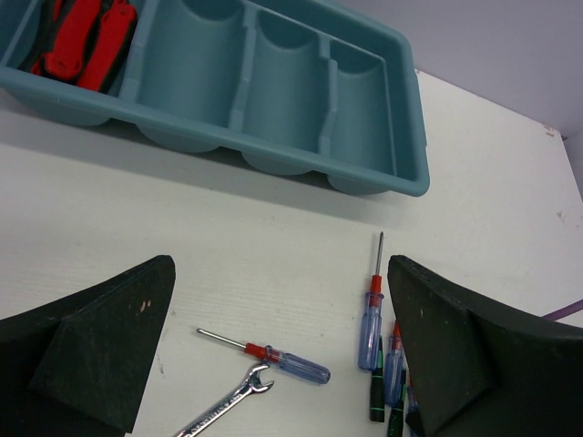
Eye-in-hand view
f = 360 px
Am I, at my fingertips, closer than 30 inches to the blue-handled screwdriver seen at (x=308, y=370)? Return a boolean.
true
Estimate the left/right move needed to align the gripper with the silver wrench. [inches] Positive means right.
-1.5
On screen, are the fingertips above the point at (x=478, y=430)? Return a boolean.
true
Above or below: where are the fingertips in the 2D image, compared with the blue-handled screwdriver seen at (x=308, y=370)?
above
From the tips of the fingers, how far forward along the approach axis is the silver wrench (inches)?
0.8
